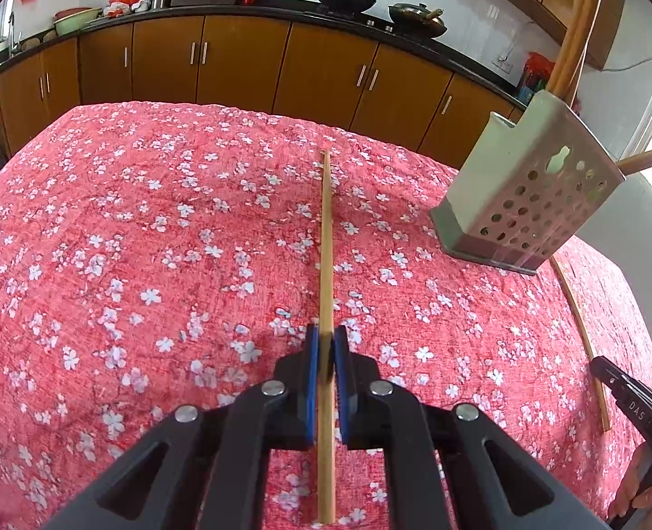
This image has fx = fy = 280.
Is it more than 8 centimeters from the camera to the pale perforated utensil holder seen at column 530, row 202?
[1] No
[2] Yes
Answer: 2
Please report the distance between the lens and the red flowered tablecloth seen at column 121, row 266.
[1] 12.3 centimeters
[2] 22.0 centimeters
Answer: 1
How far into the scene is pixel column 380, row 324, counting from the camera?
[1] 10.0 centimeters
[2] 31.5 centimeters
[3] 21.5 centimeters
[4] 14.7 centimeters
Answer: 4
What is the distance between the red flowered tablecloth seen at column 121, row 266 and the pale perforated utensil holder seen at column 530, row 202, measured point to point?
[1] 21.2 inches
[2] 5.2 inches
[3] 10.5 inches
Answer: 3
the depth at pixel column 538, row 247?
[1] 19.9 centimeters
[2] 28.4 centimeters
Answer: 1
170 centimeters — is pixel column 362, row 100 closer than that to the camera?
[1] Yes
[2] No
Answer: 1
